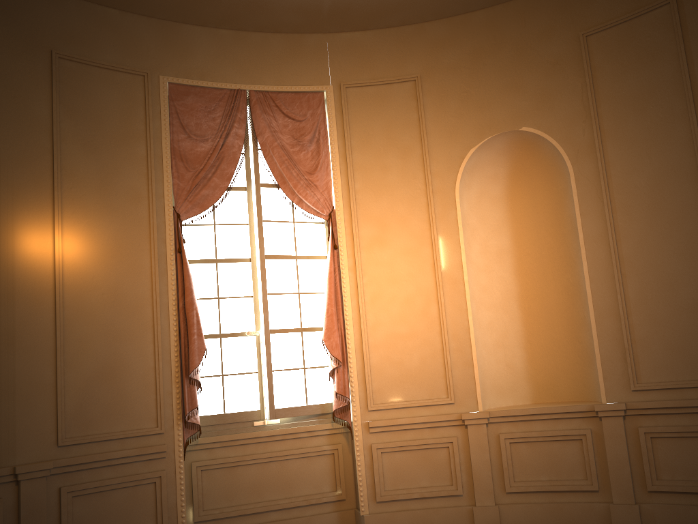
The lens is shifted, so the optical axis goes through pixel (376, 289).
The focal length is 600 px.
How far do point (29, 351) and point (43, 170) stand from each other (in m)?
1.27

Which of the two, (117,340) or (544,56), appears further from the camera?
(544,56)

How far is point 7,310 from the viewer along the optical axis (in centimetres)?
393

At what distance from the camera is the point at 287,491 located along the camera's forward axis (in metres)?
4.89

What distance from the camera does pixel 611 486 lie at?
4.40 meters

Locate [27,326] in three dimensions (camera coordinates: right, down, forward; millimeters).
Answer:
(-2307, 241, 3992)

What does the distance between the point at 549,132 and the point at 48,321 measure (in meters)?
3.99

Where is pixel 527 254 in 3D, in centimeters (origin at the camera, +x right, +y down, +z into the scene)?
(132, -31, 529)

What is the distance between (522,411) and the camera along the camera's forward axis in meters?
4.70

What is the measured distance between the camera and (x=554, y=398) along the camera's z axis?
5093 mm

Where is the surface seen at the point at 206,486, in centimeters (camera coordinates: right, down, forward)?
(-133, 154, 472)

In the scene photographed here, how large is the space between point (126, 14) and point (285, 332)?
2.82 m

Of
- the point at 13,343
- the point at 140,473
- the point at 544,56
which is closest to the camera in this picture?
the point at 13,343

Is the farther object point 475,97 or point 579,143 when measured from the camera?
point 475,97

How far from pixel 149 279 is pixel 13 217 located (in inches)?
38.1

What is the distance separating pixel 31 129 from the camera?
4212mm

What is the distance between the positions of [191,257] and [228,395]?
116 centimetres

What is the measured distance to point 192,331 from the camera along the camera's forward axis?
448cm

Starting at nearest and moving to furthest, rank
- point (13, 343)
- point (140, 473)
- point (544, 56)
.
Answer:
point (13, 343), point (140, 473), point (544, 56)

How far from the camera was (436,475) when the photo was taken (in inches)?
189

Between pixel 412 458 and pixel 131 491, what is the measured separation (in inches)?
82.6

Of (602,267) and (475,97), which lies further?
(475,97)

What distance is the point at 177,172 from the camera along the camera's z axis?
478 centimetres
